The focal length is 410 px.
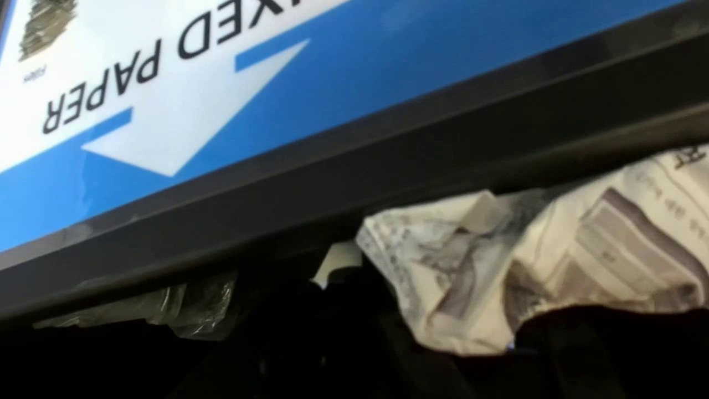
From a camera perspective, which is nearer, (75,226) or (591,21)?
(591,21)

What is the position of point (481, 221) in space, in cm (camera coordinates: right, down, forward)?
(2.6, 0.4, 8.5)

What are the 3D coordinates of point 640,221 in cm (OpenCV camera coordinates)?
(5.1, 0.4, 7.2)

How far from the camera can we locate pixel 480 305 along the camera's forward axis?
0.253 ft

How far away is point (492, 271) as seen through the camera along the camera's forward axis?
78 millimetres

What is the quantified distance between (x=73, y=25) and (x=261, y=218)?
0.491 feet

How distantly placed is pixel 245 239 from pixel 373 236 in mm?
37

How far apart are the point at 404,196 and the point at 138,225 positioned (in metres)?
0.085

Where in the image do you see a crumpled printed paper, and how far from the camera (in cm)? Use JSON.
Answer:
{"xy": [459, 277], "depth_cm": 8.0}

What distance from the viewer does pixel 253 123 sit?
0.381 feet

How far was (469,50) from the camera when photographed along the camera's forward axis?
9.4 centimetres

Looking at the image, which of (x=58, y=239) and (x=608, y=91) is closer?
(x=608, y=91)

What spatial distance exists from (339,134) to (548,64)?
0.163 ft

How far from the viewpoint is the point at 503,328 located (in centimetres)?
7.6

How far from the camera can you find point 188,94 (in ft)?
0.431

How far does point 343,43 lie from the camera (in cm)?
11.0

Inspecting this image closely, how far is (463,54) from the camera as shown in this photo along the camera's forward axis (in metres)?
0.095

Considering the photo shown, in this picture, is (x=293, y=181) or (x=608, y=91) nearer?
(x=608, y=91)
